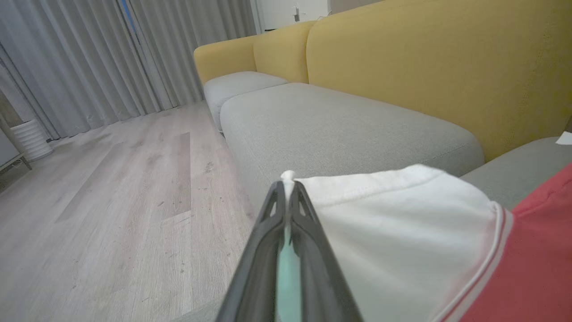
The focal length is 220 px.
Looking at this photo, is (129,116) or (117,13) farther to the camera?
(129,116)

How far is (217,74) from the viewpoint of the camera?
2273 millimetres

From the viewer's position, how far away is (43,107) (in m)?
2.450

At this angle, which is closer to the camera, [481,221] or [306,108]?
[481,221]

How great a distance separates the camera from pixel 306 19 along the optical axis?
1.742 m

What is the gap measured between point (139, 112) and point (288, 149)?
3.129m

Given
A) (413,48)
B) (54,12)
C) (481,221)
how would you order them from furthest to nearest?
(54,12) → (413,48) → (481,221)

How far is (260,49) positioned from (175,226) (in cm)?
177.2

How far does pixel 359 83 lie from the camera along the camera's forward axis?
0.958 m

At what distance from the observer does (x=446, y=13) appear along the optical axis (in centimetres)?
56.5

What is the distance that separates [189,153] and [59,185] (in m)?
0.930

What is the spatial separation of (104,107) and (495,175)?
12.027 feet

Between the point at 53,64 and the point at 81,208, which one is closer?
the point at 81,208

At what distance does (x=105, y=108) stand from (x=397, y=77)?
11.087 ft

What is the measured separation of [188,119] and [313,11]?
1569mm

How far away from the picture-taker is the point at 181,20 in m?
2.638

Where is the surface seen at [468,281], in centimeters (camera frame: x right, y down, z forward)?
(14.4, 8.7, 16.5)

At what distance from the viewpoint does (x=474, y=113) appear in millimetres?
565

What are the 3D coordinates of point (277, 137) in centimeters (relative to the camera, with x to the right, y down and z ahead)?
(-2.4, -9.4, 63.2)

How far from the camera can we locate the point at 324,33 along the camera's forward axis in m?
1.117

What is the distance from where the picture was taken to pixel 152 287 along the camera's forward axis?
0.688 metres

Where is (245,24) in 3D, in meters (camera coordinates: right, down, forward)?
(-0.542, -1.979, 2.915)

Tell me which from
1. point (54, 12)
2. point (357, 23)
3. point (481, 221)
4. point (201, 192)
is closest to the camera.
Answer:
point (481, 221)
